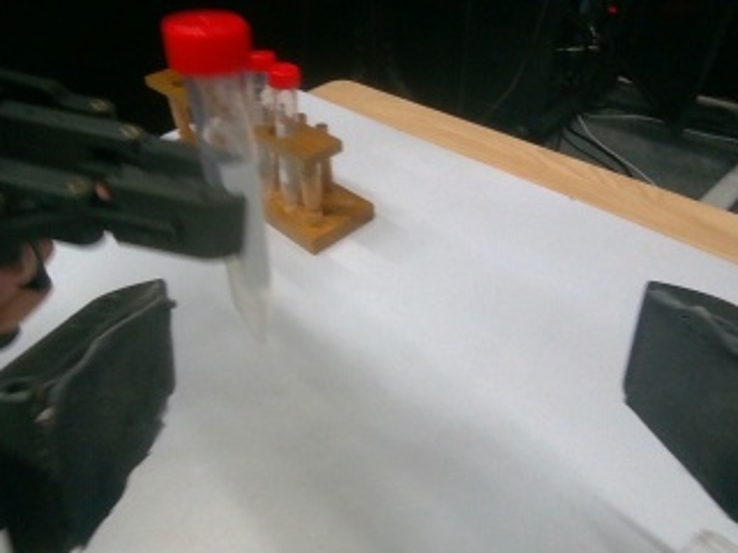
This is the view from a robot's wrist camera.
Operator: How much larger is the depth of pixel column 298, row 443 than that of the held tube @ column 229, row 173 in inches?
Robot: 4.9
Operator: Any idea how far the held tube @ column 229, row 173 is from pixel column 86, row 473 in inches?
Robot: 3.9
Operator: Give me the range from the camera to pixel column 86, row 473. Give it in inches.
Robot: 2.7
Operator: closer to camera: pixel column 86, row 498 or pixel column 337, row 67?
Robot: pixel column 86, row 498
Operator: Seen from the camera, which is farther off, pixel column 49, row 84 or pixel column 400, row 67?
Robot: pixel column 400, row 67
Operator: Please estimate how far pixel column 337, row 67 lies from pixel column 298, row 443. Give it in inches.
Robot: 60.8
